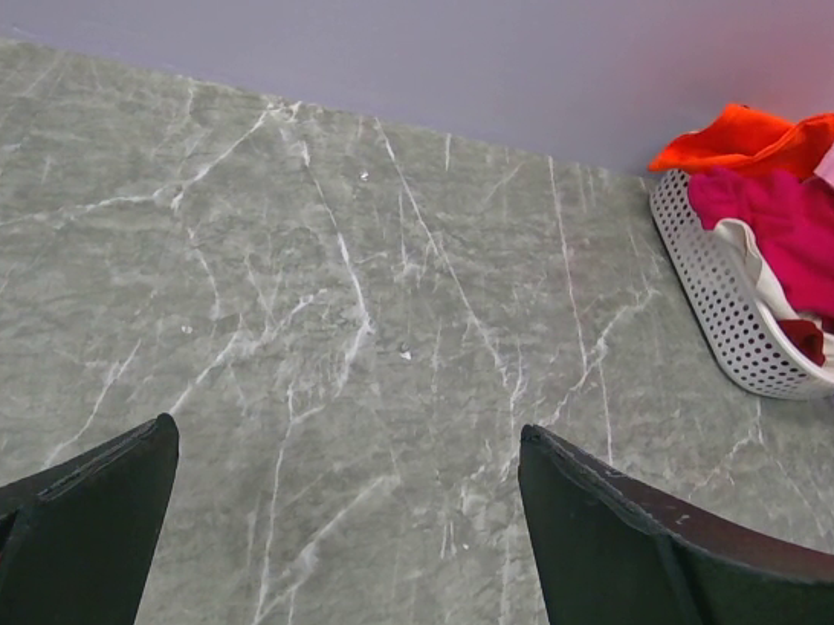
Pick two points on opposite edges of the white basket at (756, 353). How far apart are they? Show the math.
True span ≈ 29.0 cm
Edge pixels: (651, 207), (810, 398)
Span in pixels = √((810 - 651)² + (398 - 207)²) = 249 px
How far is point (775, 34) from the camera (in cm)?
64.5
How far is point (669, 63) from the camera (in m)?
0.653
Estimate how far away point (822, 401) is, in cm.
73.2
